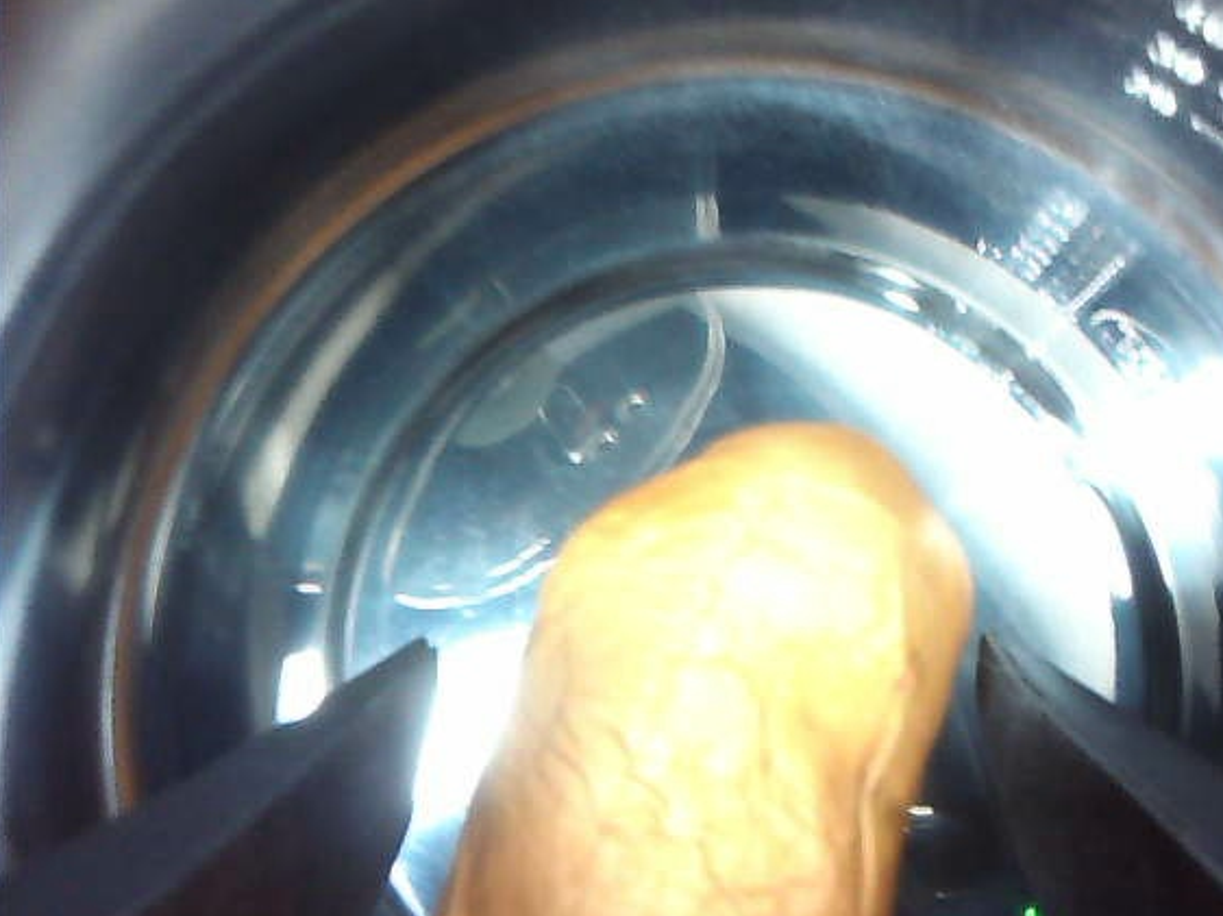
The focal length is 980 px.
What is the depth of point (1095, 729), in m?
0.10
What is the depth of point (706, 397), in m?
0.17
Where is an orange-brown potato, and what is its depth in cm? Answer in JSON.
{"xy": [697, 788], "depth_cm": 9.1}
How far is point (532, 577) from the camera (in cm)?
16.9
